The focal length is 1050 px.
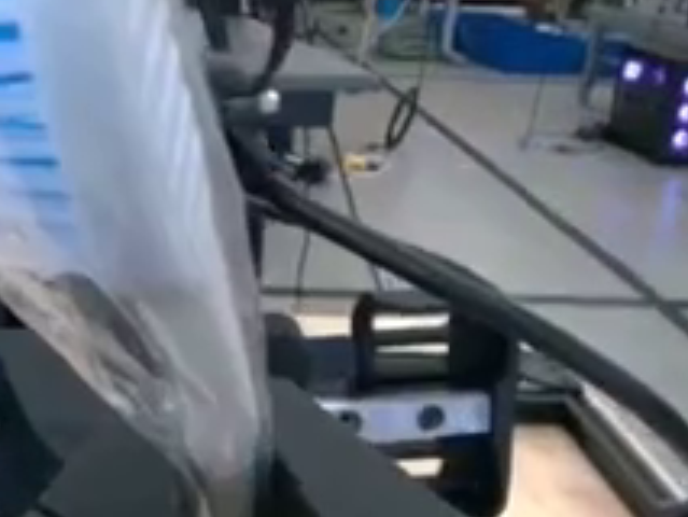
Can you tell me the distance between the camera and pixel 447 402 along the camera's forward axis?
0.255 meters

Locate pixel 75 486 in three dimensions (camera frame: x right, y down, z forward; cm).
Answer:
(-2.0, 1.7, 7.7)

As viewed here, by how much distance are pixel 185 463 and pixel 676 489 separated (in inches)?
25.06

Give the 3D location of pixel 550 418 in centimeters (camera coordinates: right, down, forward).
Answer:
(13.8, 11.1, 78.2)

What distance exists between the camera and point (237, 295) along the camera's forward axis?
86mm

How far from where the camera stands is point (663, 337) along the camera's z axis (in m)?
3.278

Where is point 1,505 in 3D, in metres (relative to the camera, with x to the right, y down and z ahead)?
(-0.070, 0.051, 0.207)

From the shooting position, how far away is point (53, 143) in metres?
0.073

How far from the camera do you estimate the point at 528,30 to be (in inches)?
244.98

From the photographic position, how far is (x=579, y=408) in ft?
2.540

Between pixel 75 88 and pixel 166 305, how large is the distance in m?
0.019

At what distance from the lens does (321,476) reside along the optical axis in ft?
0.271

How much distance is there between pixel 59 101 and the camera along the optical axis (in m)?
0.071

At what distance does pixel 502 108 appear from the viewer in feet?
19.514
